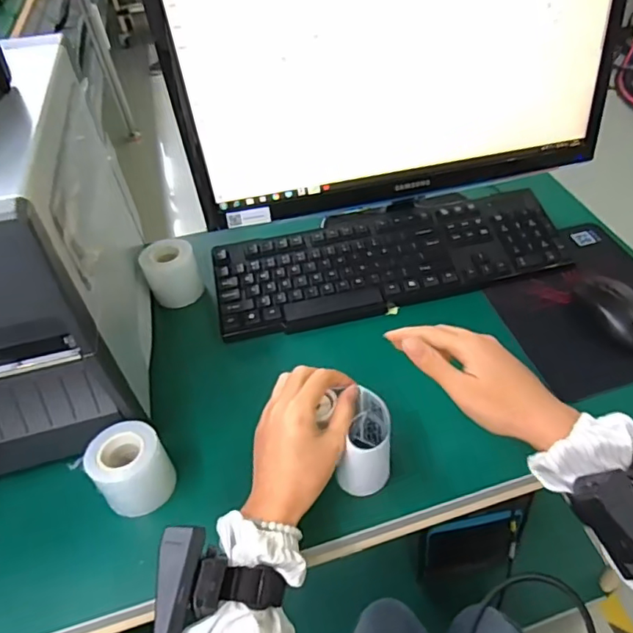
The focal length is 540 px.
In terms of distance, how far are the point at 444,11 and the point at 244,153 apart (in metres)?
0.260

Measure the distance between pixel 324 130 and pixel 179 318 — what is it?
285 millimetres

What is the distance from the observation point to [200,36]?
53.6 cm

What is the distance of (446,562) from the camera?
0.926 meters

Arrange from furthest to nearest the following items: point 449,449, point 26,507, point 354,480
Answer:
point 26,507 → point 449,449 → point 354,480

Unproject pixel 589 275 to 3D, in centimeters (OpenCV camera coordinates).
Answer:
(33.4, -5.0, 63.5)

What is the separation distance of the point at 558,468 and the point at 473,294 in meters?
0.324

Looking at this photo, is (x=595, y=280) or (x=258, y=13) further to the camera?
(x=595, y=280)

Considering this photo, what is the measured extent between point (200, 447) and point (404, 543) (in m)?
0.615

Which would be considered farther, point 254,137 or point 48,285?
point 254,137

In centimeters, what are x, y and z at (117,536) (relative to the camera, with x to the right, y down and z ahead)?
(-22.7, 25.4, 64.9)

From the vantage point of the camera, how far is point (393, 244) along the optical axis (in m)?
0.682

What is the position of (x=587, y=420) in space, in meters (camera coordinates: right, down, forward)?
(0.198, 0.076, 0.379)

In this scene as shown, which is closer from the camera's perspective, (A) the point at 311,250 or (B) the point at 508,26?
(B) the point at 508,26

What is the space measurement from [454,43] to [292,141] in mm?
206

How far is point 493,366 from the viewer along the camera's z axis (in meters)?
0.398

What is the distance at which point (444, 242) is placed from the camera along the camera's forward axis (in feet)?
2.214

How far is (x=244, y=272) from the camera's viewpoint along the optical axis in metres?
0.675

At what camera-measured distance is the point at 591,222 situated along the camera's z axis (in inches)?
28.09

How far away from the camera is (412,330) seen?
458mm

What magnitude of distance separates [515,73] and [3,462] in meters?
0.682

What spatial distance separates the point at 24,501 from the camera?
0.565 m

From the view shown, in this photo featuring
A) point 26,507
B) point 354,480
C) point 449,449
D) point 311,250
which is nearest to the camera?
point 354,480
